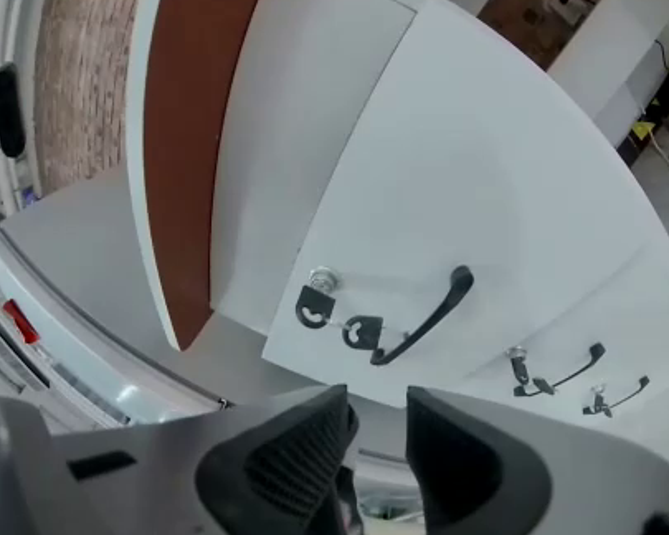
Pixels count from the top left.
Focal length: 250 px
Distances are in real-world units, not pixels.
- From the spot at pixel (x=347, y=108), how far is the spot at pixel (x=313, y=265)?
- Approx. 9.3 centimetres
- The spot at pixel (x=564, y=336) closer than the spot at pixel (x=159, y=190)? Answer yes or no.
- No
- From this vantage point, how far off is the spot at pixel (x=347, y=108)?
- Approx. 11.7 centimetres
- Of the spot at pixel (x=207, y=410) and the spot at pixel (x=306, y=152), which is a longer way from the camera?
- The spot at pixel (x=207, y=410)
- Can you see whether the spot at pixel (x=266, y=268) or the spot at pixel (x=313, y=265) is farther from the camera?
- The spot at pixel (x=266, y=268)
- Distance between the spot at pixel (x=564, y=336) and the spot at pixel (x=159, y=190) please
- Approx. 30.4 centimetres
